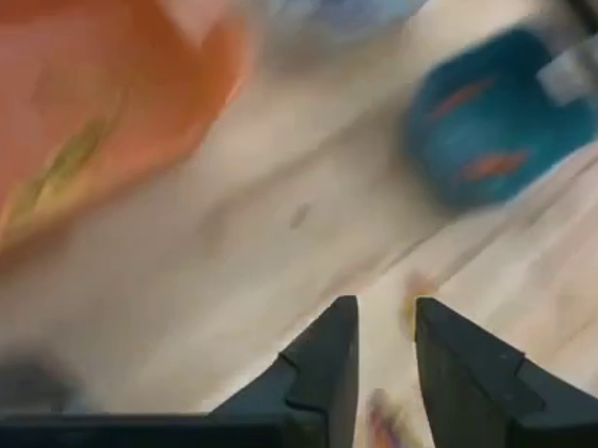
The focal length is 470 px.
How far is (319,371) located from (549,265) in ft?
1.620

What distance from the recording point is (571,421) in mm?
53

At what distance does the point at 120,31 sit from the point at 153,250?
0.190 m

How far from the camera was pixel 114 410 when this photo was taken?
0.341 m

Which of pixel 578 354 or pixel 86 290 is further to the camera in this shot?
pixel 578 354

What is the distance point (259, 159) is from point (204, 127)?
0.078 metres

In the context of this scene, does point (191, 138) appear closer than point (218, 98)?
No

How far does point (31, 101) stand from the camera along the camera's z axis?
1.250 feet

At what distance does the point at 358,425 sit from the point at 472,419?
0.345 metres

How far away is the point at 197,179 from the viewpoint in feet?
1.325

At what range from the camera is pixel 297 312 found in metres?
0.395

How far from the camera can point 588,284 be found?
1.615 ft

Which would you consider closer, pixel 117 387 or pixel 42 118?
pixel 117 387

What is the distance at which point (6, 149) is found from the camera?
368mm

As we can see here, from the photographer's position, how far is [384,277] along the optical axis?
0.425m

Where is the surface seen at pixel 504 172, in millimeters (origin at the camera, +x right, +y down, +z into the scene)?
(222, -56, 491)

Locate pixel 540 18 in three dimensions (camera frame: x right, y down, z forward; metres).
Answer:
(0.316, -0.270, 0.591)

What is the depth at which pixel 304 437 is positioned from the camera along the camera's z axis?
3.5 centimetres

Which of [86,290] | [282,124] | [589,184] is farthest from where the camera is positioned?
[589,184]

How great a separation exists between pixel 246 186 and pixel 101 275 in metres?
0.133

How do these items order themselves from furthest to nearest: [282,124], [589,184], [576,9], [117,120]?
1. [576,9]
2. [589,184]
3. [282,124]
4. [117,120]

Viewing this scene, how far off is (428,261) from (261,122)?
203 millimetres

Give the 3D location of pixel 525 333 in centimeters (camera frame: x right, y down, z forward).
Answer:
(22.8, 11.1, 45.0)
